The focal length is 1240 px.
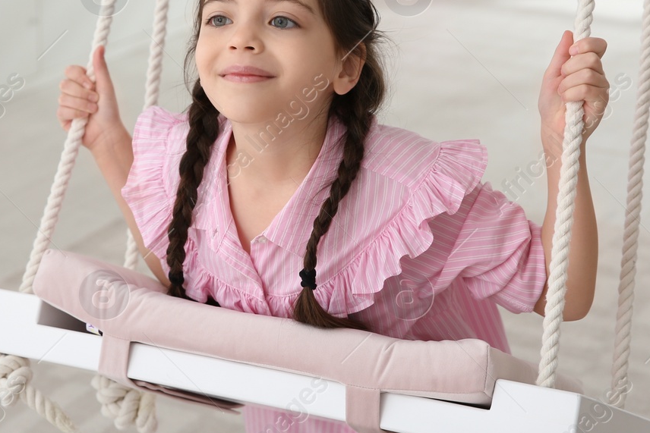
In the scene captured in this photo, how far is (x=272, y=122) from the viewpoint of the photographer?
4.08 feet

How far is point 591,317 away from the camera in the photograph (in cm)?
247

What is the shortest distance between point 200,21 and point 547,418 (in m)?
0.54

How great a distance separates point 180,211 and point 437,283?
0.91 ft

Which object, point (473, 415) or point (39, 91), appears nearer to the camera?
point (473, 415)

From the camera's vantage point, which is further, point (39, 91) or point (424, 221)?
point (39, 91)

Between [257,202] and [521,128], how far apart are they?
7.23 feet

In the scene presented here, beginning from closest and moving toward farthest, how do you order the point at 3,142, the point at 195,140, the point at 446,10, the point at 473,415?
the point at 473,415 < the point at 195,140 < the point at 3,142 < the point at 446,10

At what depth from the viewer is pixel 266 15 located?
1.20m

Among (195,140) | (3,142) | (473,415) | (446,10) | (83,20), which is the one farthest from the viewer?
(446,10)

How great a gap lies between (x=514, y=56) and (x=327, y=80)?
9.41 ft

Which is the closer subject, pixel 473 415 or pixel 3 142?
pixel 473 415

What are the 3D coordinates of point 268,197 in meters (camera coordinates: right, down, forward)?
(-0.06, -0.02, 1.29)

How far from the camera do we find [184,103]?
3589 millimetres

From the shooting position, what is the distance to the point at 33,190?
9.56ft

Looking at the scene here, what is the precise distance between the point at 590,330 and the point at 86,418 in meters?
0.98

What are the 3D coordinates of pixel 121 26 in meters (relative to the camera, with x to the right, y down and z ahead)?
(-0.66, -0.61, 3.93)

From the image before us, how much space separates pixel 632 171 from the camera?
4.00ft

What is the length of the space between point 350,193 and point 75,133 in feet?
1.04

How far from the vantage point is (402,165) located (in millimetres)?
1260

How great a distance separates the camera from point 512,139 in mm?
3315

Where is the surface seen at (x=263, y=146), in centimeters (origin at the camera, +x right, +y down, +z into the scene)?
(-6, -7, 128)

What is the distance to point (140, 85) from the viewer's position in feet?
11.8
